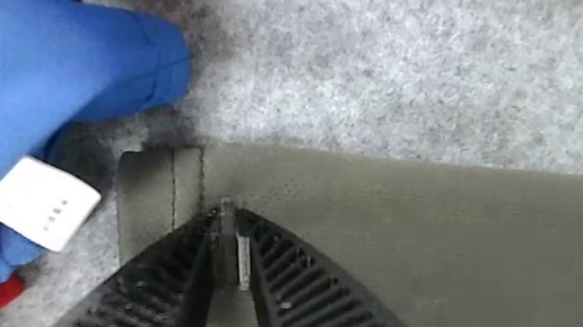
width of the white label @ x=38, y=204 in scene - 0.6 inches.
the blue shirt @ x=8, y=78 depth from viewpoint - 3.2 inches.
farther object (the white label @ x=38, y=204 | the olive shirt @ x=414, y=247) - The olive shirt.
